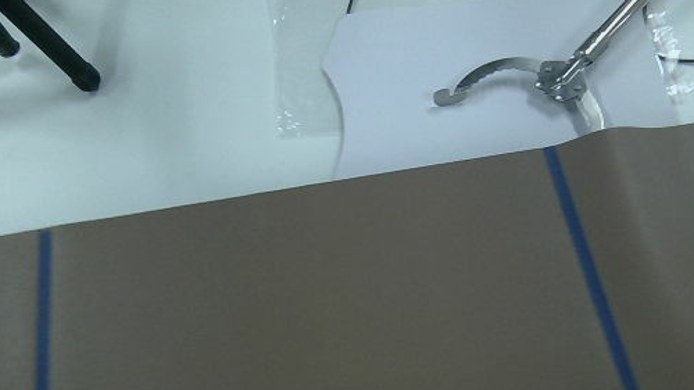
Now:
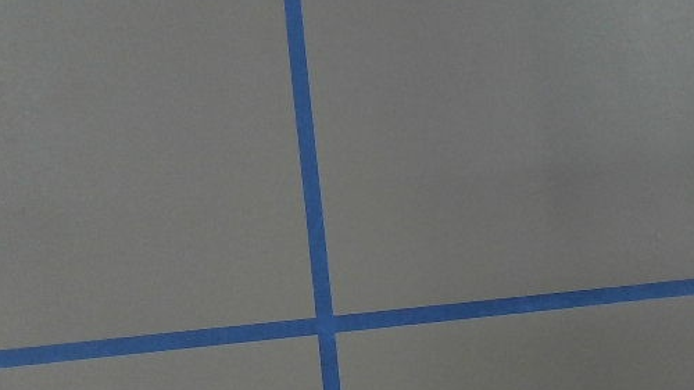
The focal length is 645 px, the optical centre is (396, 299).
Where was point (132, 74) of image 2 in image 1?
out of view
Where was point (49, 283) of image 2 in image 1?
out of view
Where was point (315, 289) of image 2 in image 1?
out of view
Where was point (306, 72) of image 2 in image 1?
out of view
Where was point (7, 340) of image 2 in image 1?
out of view
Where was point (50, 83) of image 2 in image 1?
out of view
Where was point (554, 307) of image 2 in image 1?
out of view
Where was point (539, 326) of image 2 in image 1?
out of view
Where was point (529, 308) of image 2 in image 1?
out of view
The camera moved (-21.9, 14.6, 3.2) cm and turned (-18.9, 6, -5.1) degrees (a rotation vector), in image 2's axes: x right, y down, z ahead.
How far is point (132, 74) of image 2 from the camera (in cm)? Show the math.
In image 1: out of view, so can't triangulate
Estimated depth ≈ 37.4 cm
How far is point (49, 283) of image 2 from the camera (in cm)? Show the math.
In image 1: out of view, so can't triangulate
Estimated depth ≈ 36.4 cm
